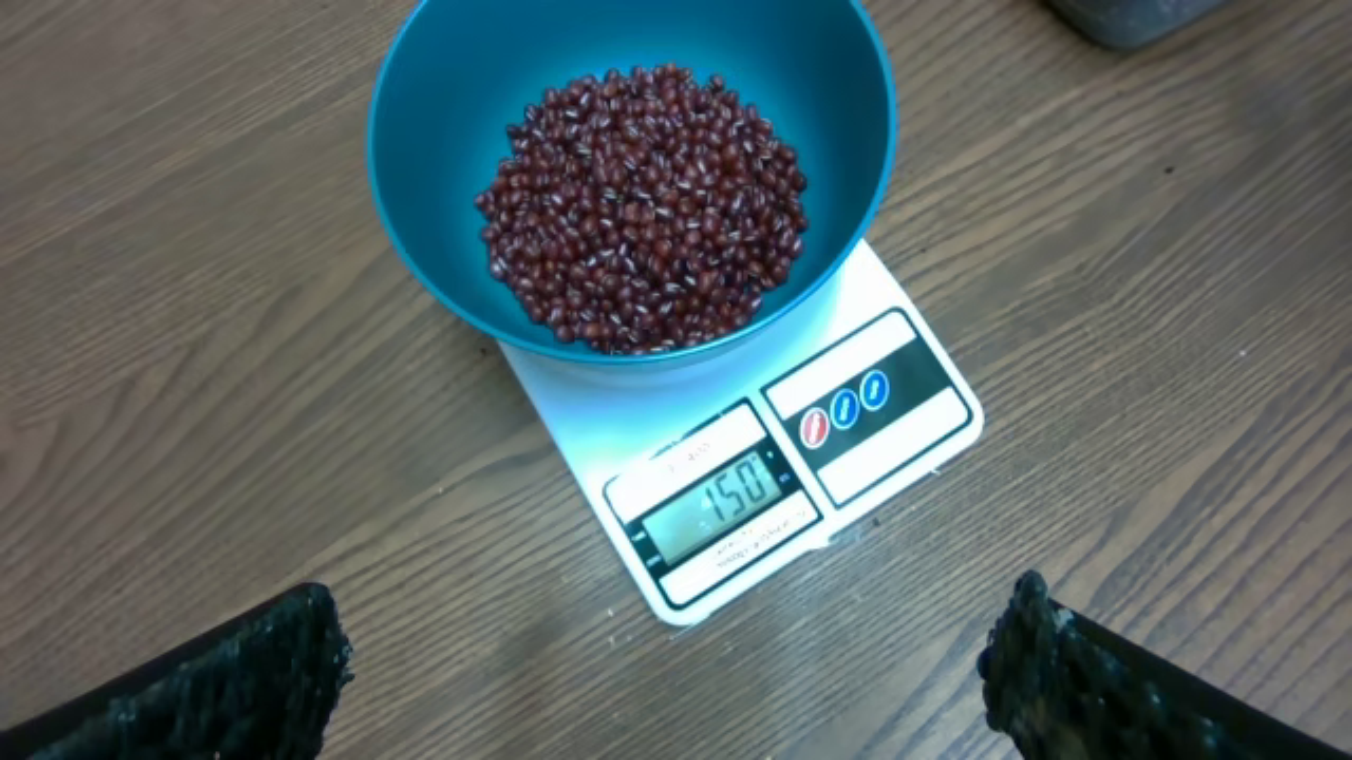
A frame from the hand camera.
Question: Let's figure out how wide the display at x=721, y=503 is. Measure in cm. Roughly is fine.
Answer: 2 centimetres

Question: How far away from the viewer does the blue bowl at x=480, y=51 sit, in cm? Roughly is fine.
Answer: 25 centimetres

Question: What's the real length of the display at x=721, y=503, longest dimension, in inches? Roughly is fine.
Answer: 2 inches

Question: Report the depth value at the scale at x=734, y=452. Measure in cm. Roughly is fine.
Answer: 27 centimetres

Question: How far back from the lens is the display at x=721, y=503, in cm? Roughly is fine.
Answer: 26 centimetres

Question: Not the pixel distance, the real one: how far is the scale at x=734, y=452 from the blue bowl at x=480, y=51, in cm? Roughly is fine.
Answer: 18 centimetres

